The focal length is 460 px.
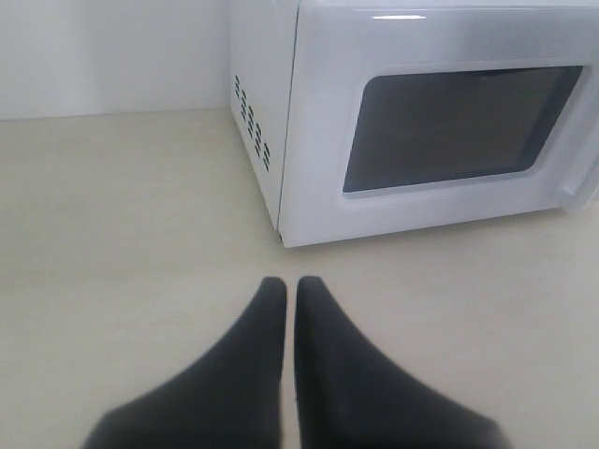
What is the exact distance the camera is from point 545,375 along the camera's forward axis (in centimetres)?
39.2

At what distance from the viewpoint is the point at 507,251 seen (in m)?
0.506

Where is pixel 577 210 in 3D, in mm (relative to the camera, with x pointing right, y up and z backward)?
(318, -8, -528)

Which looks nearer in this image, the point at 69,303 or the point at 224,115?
the point at 69,303

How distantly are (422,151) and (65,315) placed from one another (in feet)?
1.147

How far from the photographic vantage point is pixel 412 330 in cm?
41.5

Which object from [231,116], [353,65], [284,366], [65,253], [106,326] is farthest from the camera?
[231,116]

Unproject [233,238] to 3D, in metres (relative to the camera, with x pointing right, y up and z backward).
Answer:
(-0.067, -0.036, -0.481)

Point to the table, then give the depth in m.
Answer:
[112,206], 0.508 m

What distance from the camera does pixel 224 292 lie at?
0.427m

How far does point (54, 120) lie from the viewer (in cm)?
63.0

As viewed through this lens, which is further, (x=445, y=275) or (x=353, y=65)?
(x=445, y=275)

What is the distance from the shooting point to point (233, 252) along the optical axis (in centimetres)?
46.7

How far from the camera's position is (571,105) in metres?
0.434

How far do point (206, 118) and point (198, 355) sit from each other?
15.00 inches

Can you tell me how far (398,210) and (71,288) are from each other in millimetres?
319

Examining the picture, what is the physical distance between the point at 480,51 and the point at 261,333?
0.348 metres

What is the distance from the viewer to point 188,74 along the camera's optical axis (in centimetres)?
63.0
